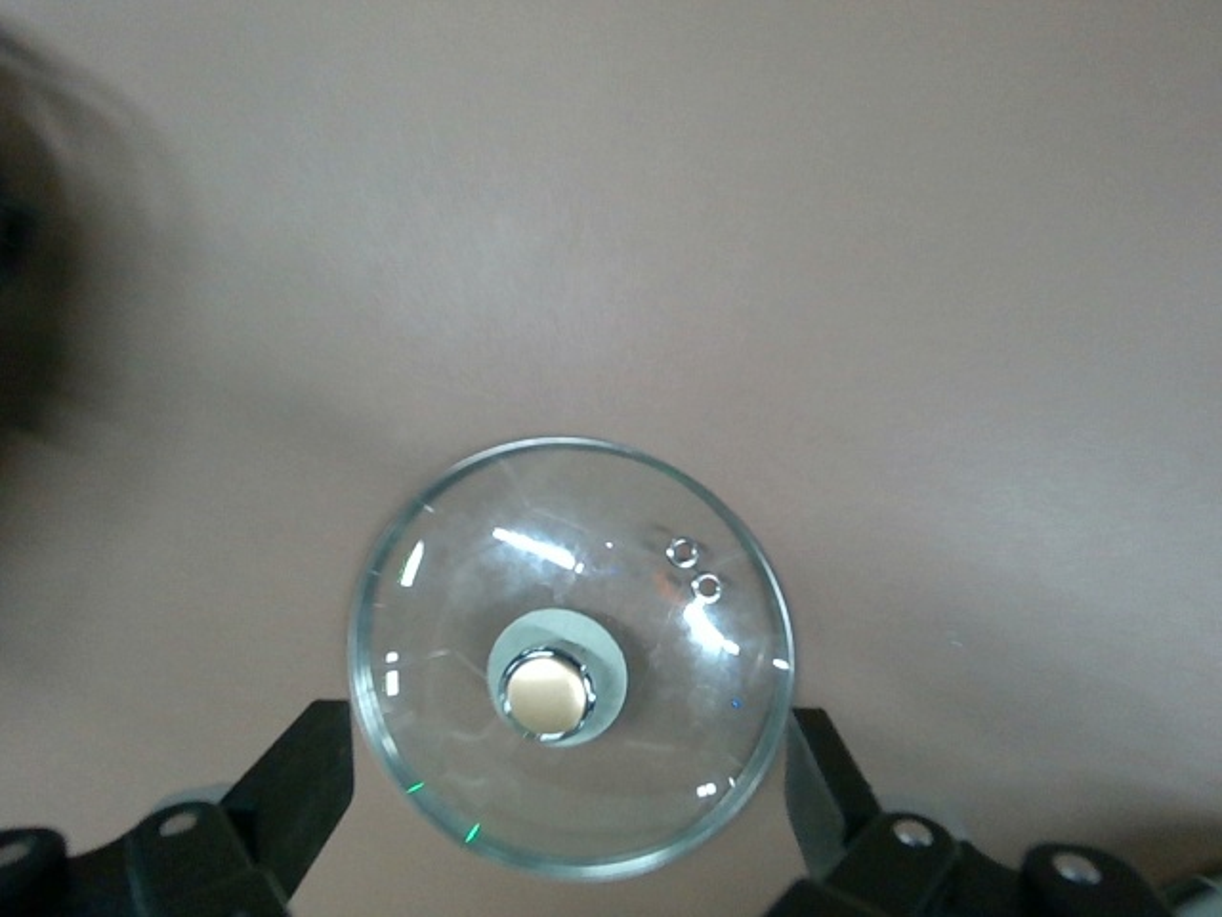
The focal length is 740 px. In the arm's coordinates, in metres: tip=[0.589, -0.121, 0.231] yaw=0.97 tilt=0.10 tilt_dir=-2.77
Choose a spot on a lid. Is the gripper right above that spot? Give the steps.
Lid: pixel (650, 572)
Where the gripper would land: (636, 569)
Gap right in the image ~ 0.008 m
Gap up in the image ~ -0.001 m
Image right, in the arm's axes = (cos(yaw), sin(yaw)) = (cos(0.97), sin(0.97)) = (0.565, 0.825)
Image up, in the arm's axes = (-sin(yaw), cos(yaw)) = (-0.825, 0.565)
Move = gap right * image right + gap up * image up = 0.008 * (0.565, 0.825) + (-0.001) * (-0.825, 0.565) = (0.005, 0.006) m
Target = tip + move = (0.589, -0.121) + (0.005, 0.006) = (0.594, -0.115) m
Length of the move = sqrt(0.005**2 + 0.006**2) = 0.008 m
Lined up (within 0.02 m)? 0.008 < 0.02, so yes
